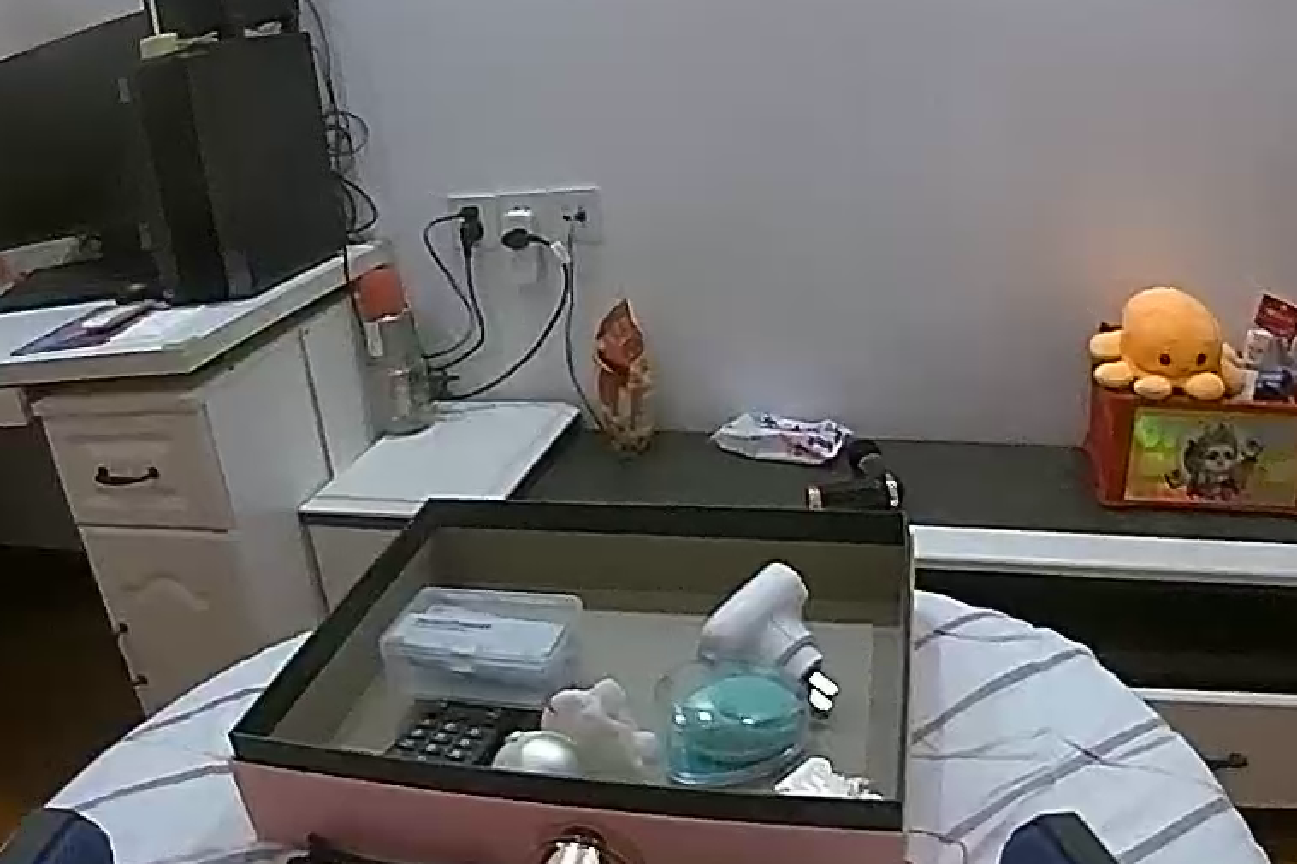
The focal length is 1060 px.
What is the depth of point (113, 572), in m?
1.466
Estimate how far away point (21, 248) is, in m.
1.874
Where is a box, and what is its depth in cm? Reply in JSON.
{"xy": [315, 769], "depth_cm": 42.9}
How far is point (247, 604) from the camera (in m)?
1.416
